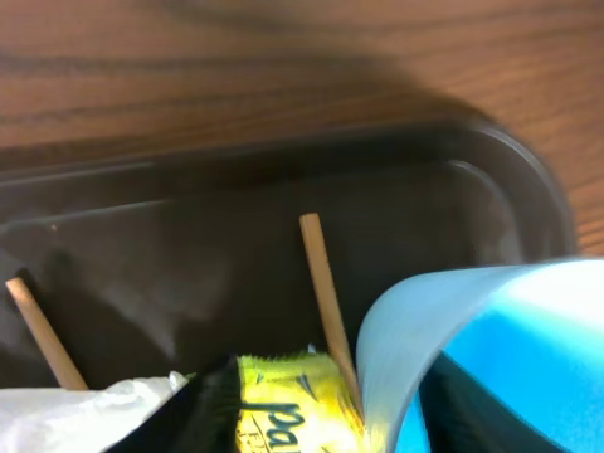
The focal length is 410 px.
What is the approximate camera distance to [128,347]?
0.144 m

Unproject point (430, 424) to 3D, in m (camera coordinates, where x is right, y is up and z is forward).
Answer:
(0.027, -0.041, 0.082)

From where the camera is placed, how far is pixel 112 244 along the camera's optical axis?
14.6 centimetres

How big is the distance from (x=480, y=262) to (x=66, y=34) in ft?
0.580

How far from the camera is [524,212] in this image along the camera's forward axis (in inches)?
6.33

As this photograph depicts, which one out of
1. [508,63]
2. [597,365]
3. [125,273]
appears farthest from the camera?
[508,63]

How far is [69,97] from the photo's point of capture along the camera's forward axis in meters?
0.150

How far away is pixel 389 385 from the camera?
85 mm

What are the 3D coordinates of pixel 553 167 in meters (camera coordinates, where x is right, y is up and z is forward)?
(0.108, 0.025, 0.169)

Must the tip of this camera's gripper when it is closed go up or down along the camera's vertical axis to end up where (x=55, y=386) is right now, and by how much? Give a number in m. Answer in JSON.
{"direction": "down", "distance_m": 0.020}

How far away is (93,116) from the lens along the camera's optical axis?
151 millimetres

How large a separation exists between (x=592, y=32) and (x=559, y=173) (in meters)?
0.068

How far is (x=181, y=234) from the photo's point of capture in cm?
14.8

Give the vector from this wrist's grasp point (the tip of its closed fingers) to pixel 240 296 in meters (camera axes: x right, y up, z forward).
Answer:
(-0.027, 0.009, 0.054)

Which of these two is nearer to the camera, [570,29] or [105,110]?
[105,110]

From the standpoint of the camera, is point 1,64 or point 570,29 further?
point 570,29

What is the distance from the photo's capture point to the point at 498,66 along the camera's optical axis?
0.169 meters

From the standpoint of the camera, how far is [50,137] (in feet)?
0.488

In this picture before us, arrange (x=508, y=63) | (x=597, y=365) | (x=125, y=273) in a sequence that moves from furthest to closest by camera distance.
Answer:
(x=508, y=63) → (x=125, y=273) → (x=597, y=365)

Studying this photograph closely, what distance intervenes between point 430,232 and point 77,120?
137mm

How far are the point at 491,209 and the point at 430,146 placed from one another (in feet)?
0.117

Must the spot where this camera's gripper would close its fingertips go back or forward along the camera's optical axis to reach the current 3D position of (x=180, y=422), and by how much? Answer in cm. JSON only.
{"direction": "back", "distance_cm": 3.1}

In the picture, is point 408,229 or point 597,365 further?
point 408,229

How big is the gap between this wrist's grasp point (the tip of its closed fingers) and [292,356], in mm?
56

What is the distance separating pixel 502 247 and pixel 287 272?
0.087 m

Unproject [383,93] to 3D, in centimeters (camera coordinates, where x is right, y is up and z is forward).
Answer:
(3.3, 5.3, 16.2)

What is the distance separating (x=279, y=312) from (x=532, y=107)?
0.137 meters
